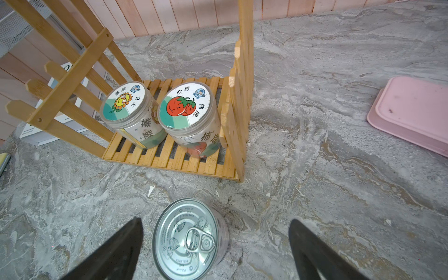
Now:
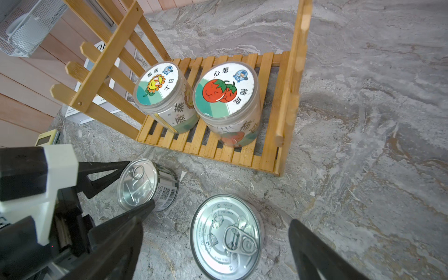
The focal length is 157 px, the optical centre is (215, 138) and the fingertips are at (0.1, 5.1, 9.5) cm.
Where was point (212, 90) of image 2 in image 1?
[175, 106]
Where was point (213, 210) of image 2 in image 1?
[176, 215]
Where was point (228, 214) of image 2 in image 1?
[189, 216]
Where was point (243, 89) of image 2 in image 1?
[201, 104]
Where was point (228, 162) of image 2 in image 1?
[194, 173]
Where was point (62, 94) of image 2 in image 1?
[19, 111]
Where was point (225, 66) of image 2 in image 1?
[187, 85]
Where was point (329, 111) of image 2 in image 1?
[278, 123]
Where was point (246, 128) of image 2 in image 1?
[207, 138]
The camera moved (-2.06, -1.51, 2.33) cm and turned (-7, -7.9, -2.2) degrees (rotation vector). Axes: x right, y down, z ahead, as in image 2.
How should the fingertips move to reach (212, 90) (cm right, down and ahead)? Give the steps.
In image 1: (175, 106)
Lens distortion: small
With the camera's turn undone = (175, 106) rotated by (7, 7.9, 2.2) degrees = (198, 85)
Disparity in x = 198 − 212 = -14 px
Pixels from centre = 198 − 215 = -17 px
Depth = (focal length × move right − pixels from centre × move ahead) / disparity = (157 × (-2.06) − (-17) × 2.33) / (-14) = (-323.42 − (-39.61)) / (-14) = -283.81 / (-14) = 20.3 cm
Right of the camera ≈ -0.3 cm
Down from the camera ≈ -5.7 cm
From the fingertips = (right, down, depth) − fingertips = (-0.3, -5.7, 20.3) − (0.1, 5.1, 9.5) = (-0.4, -10.8, 10.8) cm
Between the fingers? no
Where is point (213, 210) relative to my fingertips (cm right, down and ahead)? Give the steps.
In image 1: (176, 215)
Lens distortion: small
With the camera's turn undone = (176, 215) rotated by (7, 7.9, 2.2) degrees = (197, 190)
Disparity in y = 190 − 210 = -20 px
Pixels from centre = 190 − 138 = 52 px
Depth = (focal length × move down − pixels from centre × move ahead) / disparity = (157 × (-1.51) − 52 × 2.33) / (-20) = (-237.07 − 121.16) / (-20) = -358.23 / (-20) = 17.9 cm
Right of the camera ≈ -0.2 cm
Down from the camera ≈ 7.8 cm
From the fingertips = (right, down, depth) − fingertips = (-0.2, 7.8, 17.9) − (0.1, 5.1, 9.5) = (-0.3, 2.7, 8.4) cm
Between the fingers? no
